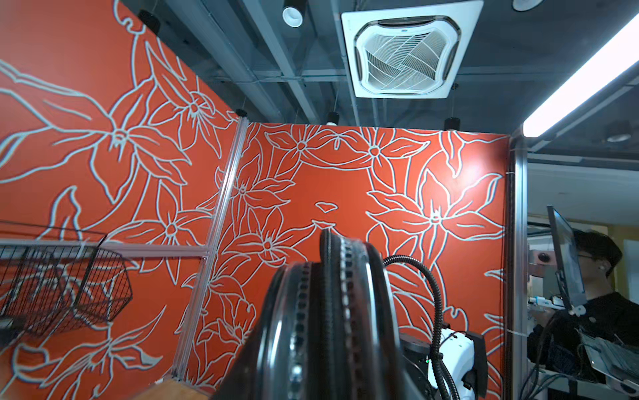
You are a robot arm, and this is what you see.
For point 245,173 versus point 354,31, the deeper object is point 354,31.
The distance from the camera to point 261,166 exceeds that to point 378,187 by 15.1 cm.
From where the picture was taken, point 288,271 is about 8.7 cm away.
Between point 460,174 and point 493,74, the one closer to the camera is point 460,174.
The distance separating point 378,187 and point 261,166 is roughly 49.0 cm.
